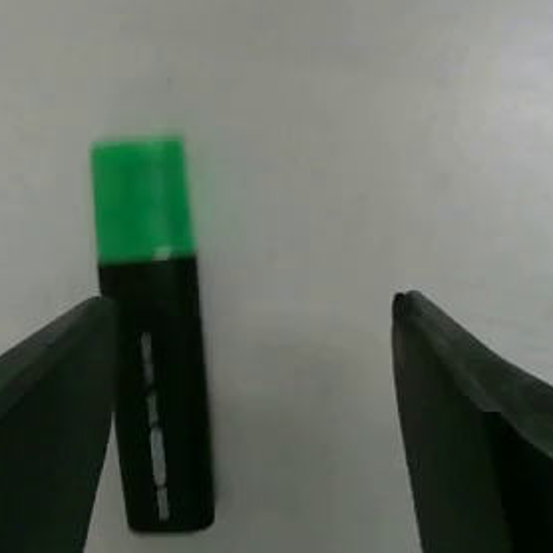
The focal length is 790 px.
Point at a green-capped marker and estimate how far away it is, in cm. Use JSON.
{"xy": [148, 269], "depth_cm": 21.0}
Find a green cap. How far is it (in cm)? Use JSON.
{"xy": [140, 174], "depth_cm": 21.5}
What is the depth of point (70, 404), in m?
0.11
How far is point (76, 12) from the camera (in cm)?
23.5
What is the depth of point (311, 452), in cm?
21.2
